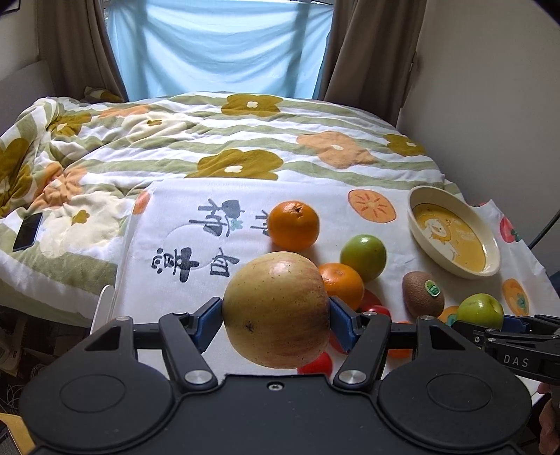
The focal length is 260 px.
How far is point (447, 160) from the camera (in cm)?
104.1
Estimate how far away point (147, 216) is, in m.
0.32
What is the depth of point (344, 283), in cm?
23.7
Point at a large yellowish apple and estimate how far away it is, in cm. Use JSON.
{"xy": [275, 312], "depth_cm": 11.7}
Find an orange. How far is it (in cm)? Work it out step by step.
Pixel: (292, 225)
Opposite edges: (267, 226), (319, 226)
Span in pixels = 319 - 267 = 52 px
Actual span ≈ 5.9 cm
Distance = focal length * actual span / span in pixels = 260 * 5.9 / 52 = 29.5 cm
